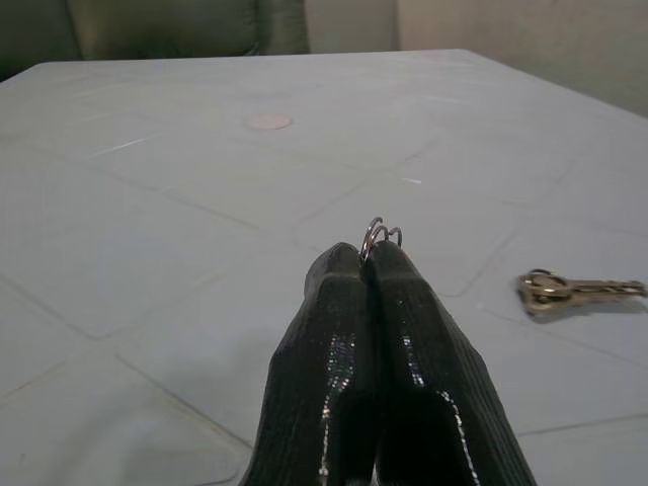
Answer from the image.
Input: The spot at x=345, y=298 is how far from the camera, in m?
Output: 0.070
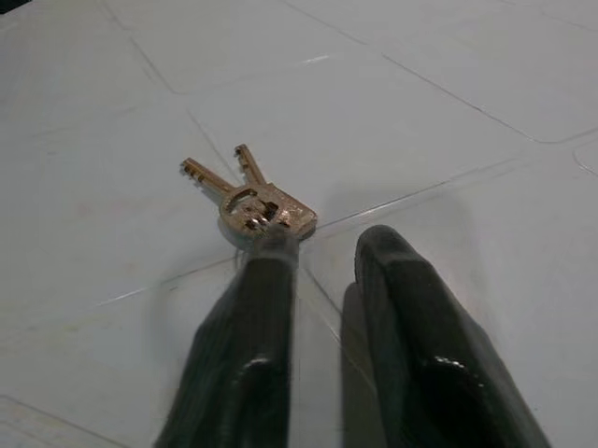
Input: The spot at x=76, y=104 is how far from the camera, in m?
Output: 0.184
